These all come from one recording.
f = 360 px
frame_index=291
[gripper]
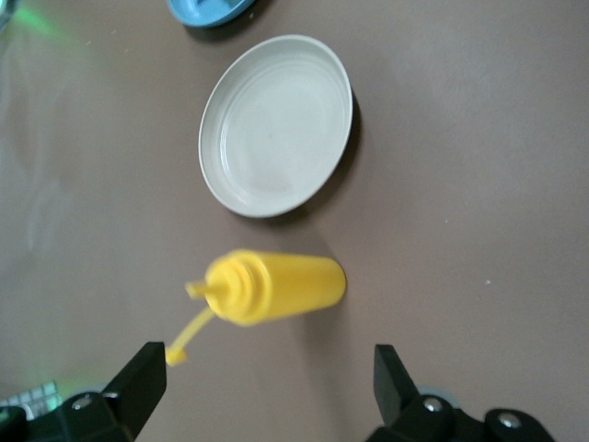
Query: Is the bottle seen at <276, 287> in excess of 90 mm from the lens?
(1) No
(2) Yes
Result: 2
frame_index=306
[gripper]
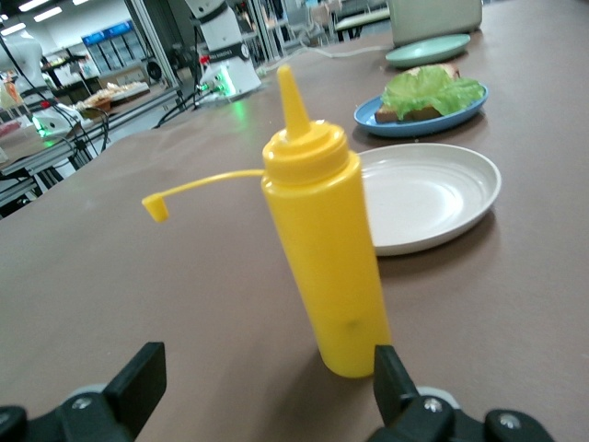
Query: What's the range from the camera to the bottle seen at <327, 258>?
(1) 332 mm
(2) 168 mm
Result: 2
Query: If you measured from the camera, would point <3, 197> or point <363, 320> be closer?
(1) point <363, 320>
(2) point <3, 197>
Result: 1
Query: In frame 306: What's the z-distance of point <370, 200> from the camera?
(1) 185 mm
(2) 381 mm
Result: 2
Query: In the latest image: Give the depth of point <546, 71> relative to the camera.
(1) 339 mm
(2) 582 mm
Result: 2
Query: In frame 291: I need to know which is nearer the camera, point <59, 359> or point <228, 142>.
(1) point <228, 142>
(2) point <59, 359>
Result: 1
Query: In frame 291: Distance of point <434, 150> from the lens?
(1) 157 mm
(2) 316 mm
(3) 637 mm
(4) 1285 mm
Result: 2
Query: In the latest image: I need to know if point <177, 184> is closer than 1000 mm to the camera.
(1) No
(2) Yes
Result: 2
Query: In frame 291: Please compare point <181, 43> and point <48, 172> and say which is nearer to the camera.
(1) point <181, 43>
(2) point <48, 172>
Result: 1
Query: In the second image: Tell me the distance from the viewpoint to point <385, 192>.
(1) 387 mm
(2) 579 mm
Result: 1
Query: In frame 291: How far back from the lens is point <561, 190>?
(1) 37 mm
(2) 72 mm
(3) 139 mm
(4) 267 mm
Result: 4
